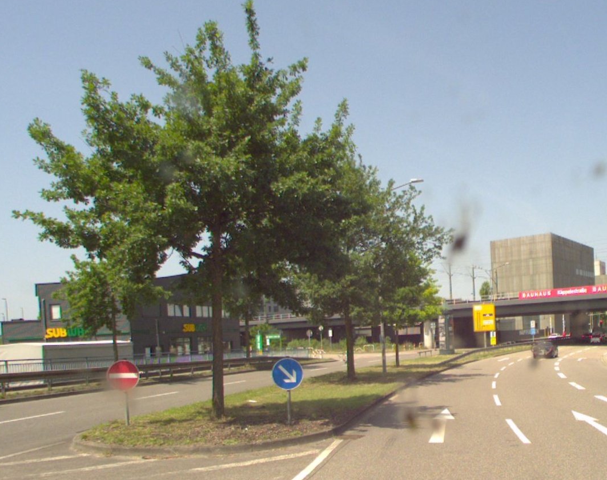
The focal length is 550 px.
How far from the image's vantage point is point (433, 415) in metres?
12.0

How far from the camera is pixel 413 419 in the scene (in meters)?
11.5

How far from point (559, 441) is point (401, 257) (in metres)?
14.8

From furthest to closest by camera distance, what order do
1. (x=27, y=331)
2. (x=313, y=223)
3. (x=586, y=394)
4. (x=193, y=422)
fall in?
(x=27, y=331) > (x=586, y=394) > (x=193, y=422) > (x=313, y=223)

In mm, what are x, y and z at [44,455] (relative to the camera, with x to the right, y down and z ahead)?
(-4055, 3446, 9527)

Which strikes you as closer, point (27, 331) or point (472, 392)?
point (472, 392)

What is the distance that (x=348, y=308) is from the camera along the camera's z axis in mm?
23535

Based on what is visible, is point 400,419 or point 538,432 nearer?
point 538,432

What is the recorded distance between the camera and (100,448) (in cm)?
930

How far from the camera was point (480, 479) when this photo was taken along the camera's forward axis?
5.96 meters

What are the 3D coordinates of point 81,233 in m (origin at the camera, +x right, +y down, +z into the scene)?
(-3.69, -0.01, 10.93)

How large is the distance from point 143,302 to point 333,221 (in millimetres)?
18091

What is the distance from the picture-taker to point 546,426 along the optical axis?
9848 millimetres

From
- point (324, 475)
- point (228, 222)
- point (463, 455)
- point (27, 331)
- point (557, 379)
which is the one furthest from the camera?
point (27, 331)

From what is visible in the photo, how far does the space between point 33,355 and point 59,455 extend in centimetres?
1925

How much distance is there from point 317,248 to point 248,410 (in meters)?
5.21

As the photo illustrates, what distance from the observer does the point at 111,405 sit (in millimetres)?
17657

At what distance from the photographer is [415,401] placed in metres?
15.3

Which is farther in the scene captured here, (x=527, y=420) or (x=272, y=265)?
(x=272, y=265)

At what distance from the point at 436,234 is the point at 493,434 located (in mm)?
16554

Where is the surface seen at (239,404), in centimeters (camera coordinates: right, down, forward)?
(-169, 444, 1536)

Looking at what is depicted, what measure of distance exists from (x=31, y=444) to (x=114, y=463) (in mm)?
3011

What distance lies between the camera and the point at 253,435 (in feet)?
30.4
